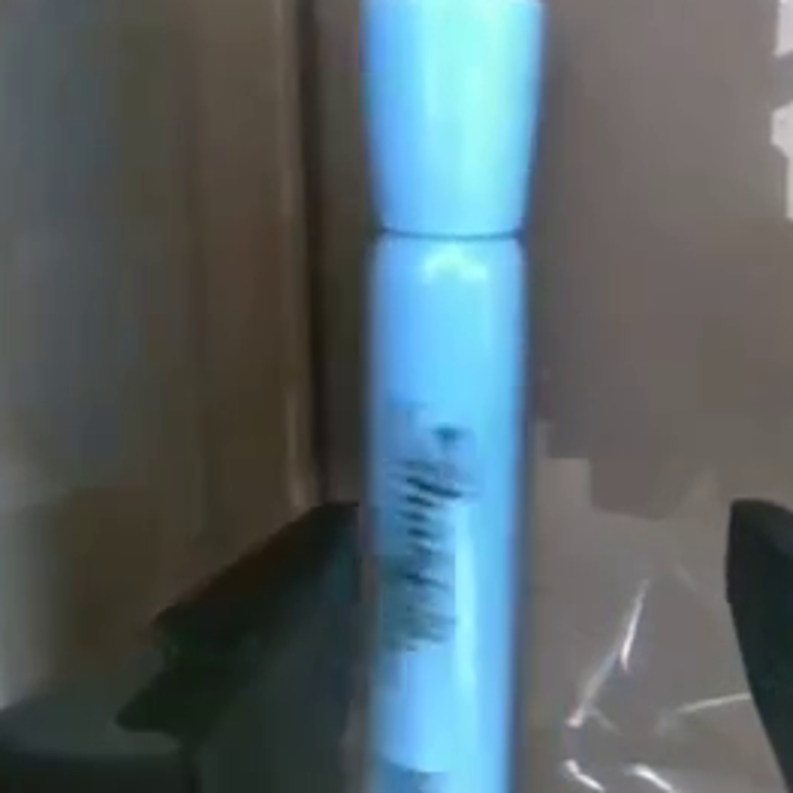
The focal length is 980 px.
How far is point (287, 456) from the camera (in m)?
0.12
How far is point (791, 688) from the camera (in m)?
0.09
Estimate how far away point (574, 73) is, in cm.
11.0
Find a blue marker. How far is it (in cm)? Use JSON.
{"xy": [450, 37], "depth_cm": 9.3}
